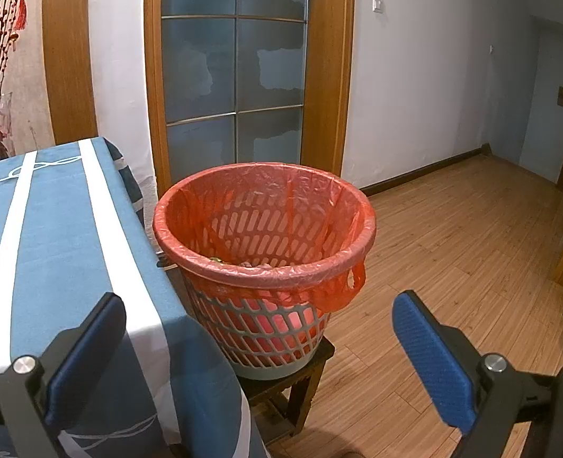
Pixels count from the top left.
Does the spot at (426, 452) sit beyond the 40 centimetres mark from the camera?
yes
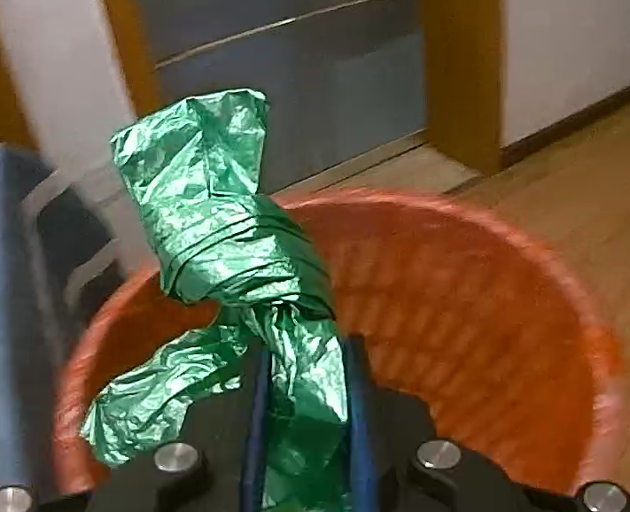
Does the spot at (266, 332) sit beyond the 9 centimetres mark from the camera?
yes
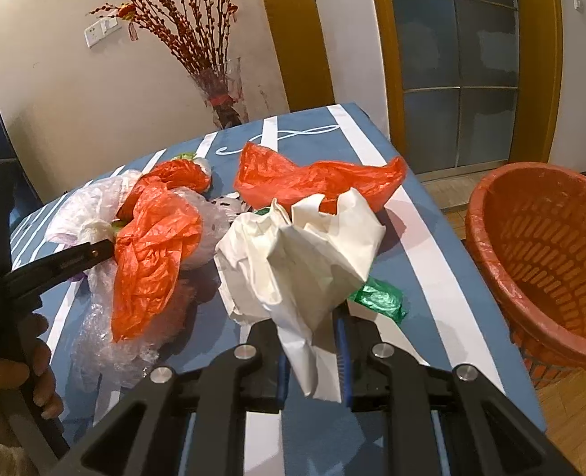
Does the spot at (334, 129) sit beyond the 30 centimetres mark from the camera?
yes
